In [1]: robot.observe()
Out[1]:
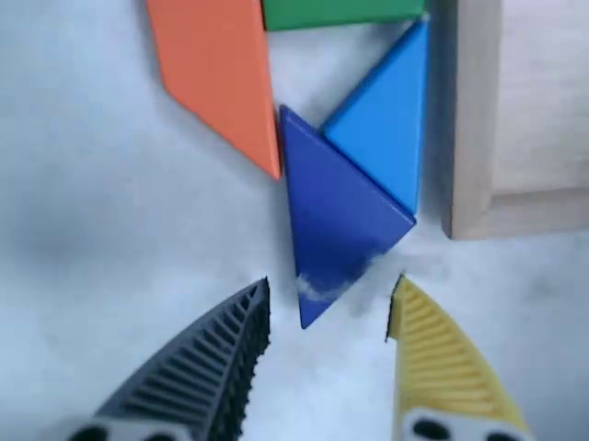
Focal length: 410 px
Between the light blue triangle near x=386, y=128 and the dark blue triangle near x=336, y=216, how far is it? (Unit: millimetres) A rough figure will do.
approximately 26 mm
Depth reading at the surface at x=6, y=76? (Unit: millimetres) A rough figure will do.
approximately 110 mm
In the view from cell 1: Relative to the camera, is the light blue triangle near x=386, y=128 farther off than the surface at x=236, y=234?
nope
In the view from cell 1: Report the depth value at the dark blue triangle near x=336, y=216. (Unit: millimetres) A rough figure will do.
approximately 114 mm
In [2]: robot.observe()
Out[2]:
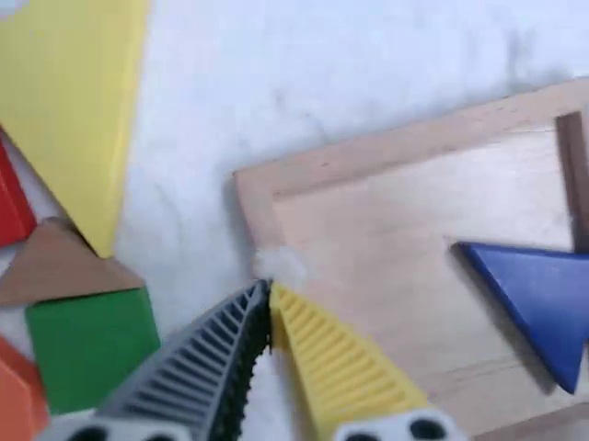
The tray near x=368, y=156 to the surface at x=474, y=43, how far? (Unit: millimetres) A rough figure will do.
approximately 52 mm
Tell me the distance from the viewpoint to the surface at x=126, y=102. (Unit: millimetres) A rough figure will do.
approximately 121 mm
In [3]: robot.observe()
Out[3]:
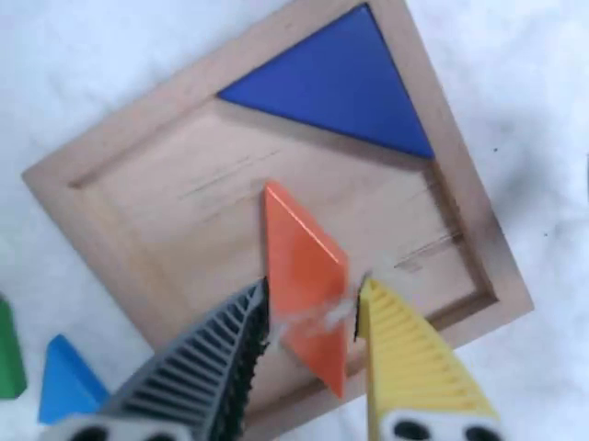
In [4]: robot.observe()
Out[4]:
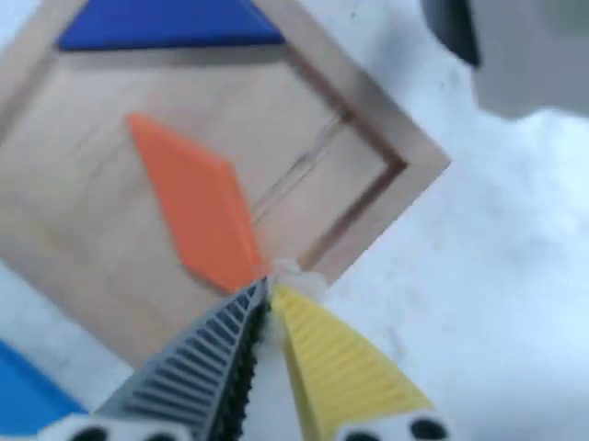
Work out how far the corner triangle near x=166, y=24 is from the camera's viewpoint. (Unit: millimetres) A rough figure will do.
approximately 124 mm
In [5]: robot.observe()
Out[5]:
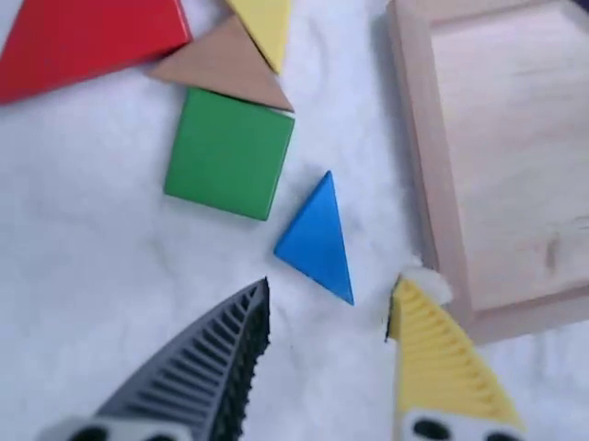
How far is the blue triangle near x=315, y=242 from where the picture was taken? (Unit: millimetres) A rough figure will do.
approximately 140 mm
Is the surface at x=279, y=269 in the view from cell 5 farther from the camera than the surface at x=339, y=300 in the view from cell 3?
yep
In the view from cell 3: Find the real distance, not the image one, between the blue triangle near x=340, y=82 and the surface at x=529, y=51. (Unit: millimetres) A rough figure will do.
approximately 60 mm
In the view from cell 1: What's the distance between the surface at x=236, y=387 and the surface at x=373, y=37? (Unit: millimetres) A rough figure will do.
approximately 90 mm
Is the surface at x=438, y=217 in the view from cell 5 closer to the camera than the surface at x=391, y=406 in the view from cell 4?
nope
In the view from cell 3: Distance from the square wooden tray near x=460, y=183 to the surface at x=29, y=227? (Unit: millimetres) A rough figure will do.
approximately 139 mm
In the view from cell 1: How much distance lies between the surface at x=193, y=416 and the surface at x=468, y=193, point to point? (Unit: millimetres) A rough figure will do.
approximately 85 mm
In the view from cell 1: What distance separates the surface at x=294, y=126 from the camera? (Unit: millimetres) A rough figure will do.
approximately 104 mm
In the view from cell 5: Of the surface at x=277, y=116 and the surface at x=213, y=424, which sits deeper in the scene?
the surface at x=277, y=116
